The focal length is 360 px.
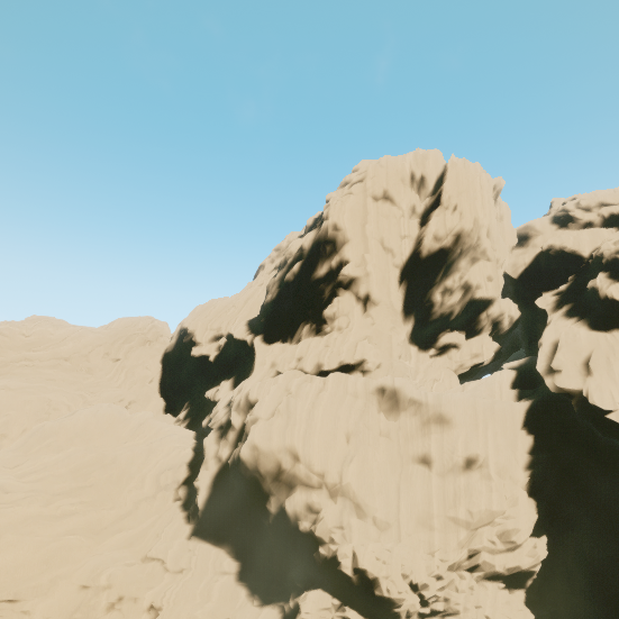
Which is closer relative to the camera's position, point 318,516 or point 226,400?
point 318,516

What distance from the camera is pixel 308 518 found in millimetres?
20930

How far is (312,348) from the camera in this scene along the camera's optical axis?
2773 cm

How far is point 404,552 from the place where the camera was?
1913 centimetres

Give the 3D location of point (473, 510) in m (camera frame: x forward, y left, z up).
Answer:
(19.78, -9.39, -11.49)

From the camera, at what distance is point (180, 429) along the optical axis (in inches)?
1412

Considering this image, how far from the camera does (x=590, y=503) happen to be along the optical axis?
18814 mm

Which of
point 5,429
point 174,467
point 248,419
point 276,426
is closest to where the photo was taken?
point 276,426

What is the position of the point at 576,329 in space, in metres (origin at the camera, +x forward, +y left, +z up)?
(25.63, -19.83, -1.51)

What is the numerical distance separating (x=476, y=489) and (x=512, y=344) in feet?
93.1

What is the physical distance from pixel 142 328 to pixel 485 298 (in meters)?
45.7

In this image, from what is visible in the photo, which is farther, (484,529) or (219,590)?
(219,590)

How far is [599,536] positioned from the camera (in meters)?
17.6

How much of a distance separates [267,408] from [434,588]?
13760 millimetres

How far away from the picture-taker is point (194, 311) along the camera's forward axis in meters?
50.1

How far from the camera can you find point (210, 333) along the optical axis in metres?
43.7

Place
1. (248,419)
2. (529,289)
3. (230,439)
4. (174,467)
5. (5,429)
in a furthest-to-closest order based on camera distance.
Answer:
(529,289)
(5,429)
(174,467)
(230,439)
(248,419)

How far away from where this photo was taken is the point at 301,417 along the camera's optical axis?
22466 millimetres

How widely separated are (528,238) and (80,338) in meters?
58.6

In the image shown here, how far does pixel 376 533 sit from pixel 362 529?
0.96m

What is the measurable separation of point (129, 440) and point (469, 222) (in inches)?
1408

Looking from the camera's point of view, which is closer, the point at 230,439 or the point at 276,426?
the point at 276,426

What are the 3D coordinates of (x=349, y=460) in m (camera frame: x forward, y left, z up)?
(21.24, -2.46, -9.05)
